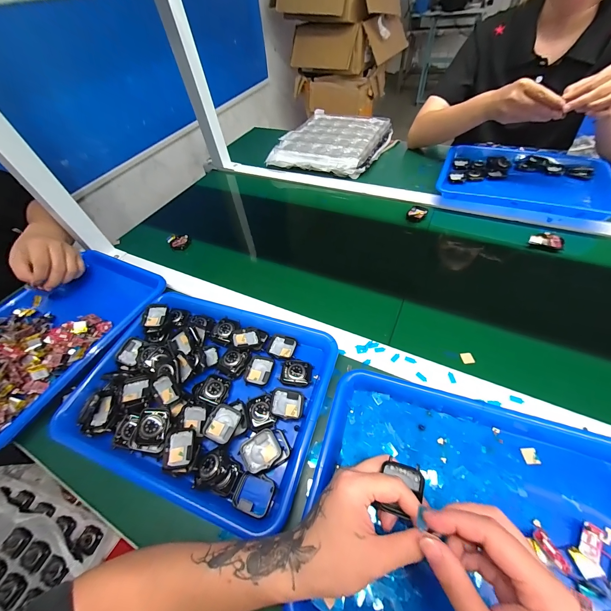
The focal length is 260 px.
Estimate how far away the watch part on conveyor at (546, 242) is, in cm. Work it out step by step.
Edges: (529, 238), (564, 244)
Actual size ≈ 6.8 cm
Apparent size = √((564 − 529)² + (244 − 238)²) = 36 px
Distance = focal length × actual size / apparent size = 260 × 6.8 / 36 = 49.1 cm
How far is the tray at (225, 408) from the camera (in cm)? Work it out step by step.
Edges: (52, 415), (296, 490)
Actual size ≈ 36.6 cm
Apparent size = √((296 − 52)² + (490 − 415)²) = 255 px
Distance = focal length × actual size / apparent size = 260 × 36.6 / 255 = 37.3 cm
